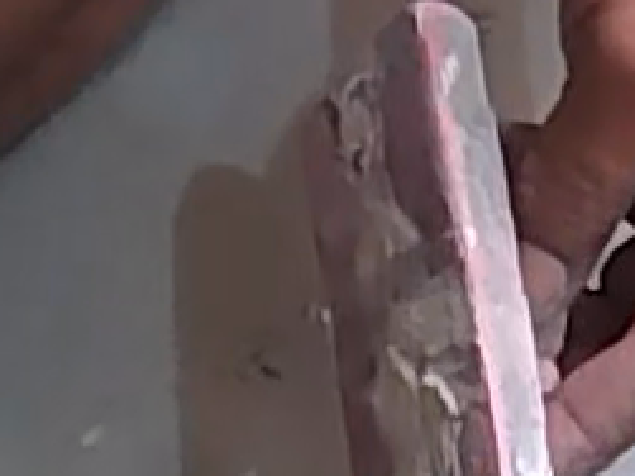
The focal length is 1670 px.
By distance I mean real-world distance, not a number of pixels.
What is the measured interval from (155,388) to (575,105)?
0.20 metres

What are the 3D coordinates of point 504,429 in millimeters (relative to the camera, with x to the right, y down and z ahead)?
(36, 37, 325)

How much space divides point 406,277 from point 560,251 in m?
0.03

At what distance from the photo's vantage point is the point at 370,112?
0.38m

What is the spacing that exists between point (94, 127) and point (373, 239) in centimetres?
18.1

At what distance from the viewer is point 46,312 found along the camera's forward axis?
20.00 inches

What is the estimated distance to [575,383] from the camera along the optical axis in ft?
1.15

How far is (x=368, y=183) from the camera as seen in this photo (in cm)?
37.9

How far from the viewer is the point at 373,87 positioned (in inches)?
15.01

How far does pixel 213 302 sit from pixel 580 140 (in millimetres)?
180

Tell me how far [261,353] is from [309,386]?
0.66 inches

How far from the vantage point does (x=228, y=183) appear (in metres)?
0.50

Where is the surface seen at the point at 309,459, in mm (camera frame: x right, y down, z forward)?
(-2, 62, 482)

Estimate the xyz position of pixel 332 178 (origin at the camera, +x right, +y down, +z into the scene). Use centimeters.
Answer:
(0.4, -1.4, 39.2)

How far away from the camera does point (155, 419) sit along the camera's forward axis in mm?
494

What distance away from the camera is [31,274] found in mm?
513

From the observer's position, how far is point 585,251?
354mm

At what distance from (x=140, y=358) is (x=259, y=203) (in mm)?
56
